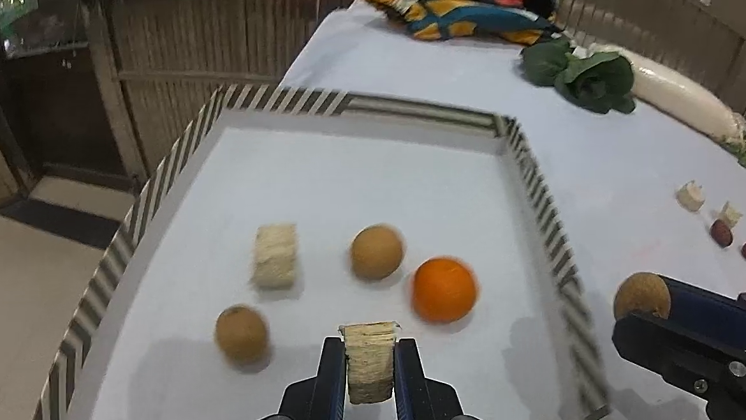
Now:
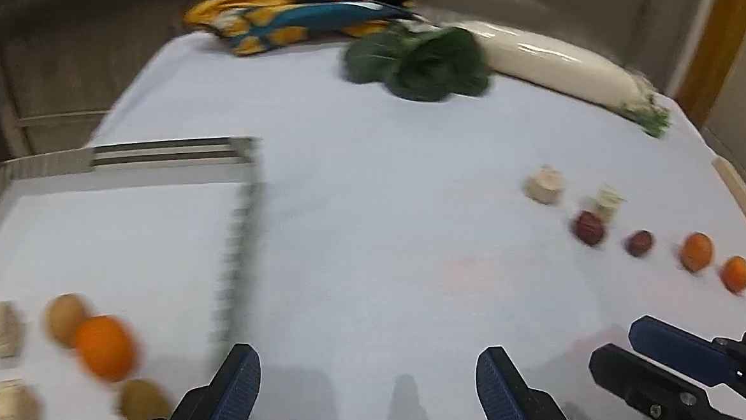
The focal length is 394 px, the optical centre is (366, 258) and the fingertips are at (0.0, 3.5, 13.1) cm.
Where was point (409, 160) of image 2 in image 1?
[601, 160]
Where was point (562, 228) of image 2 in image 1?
[704, 231]
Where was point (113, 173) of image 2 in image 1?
[363, 123]
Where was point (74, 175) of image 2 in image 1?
[310, 116]
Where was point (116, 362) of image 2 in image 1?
[465, 297]
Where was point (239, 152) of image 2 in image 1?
[497, 128]
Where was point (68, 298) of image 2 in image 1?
[381, 229]
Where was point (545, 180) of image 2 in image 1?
[694, 192]
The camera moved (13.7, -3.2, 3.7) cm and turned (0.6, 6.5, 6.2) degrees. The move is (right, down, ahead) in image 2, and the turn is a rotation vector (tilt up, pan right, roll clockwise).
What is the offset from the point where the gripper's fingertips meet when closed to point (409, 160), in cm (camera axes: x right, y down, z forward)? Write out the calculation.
In image 1: (601, 160)
Lens distortion: too large to triangulate
Depth by eye ≈ 29.6 cm
Right of the camera ≈ 3.3 cm
Down from the camera ≈ -7.6 cm
Offset = (right, down, depth) − fingertips = (3.3, -7.6, 29.6) − (0.0, 3.5, 13.1) = (3.3, -11.1, 16.5) cm
Between the fingers? no
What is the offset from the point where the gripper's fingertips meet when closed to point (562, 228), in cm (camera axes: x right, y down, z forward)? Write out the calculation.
In image 1: (704, 231)
Lens distortion: too large to triangulate
Depth by eye ≈ 26.6 cm
Right of the camera ≈ 14.5 cm
Down from the camera ≈ -2.2 cm
Offset = (right, down, depth) − fingertips = (14.5, -2.2, 26.6) − (0.0, 3.5, 13.1) = (14.5, -5.7, 13.5) cm
Between the fingers? no
